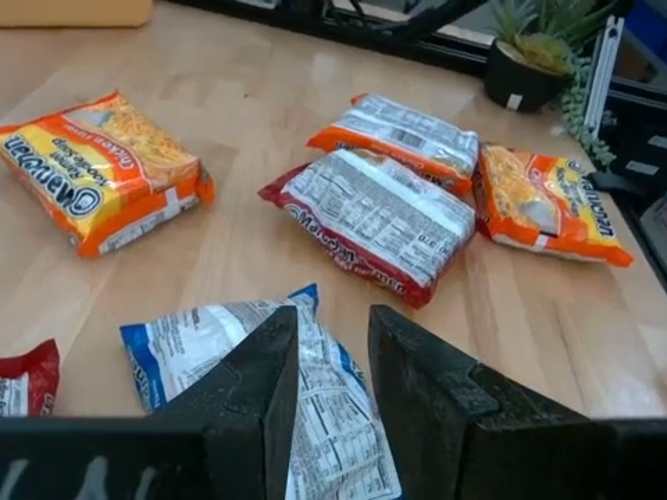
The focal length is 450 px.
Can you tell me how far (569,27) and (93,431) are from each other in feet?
2.090

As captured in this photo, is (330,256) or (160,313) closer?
(160,313)

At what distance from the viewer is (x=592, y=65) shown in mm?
558

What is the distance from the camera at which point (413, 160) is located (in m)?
0.371

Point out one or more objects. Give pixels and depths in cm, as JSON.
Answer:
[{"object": "blue-white packet", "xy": [209, 340], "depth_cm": 20.6}]

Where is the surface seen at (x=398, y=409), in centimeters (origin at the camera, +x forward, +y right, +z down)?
(8.6, 1.2, 3.0)

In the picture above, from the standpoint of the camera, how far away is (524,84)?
0.533m

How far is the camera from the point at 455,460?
0.064 metres

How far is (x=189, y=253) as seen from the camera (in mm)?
292

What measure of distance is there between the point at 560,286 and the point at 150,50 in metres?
0.451

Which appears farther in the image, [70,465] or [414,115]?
[414,115]

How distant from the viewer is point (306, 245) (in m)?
0.323

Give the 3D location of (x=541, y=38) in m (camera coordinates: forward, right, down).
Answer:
(0.527, 0.232, -0.238)

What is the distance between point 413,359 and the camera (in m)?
0.078

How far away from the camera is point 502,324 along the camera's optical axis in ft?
1.045

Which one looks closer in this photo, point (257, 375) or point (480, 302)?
point (257, 375)

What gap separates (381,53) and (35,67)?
403 millimetres

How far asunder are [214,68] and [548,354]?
16.01 inches
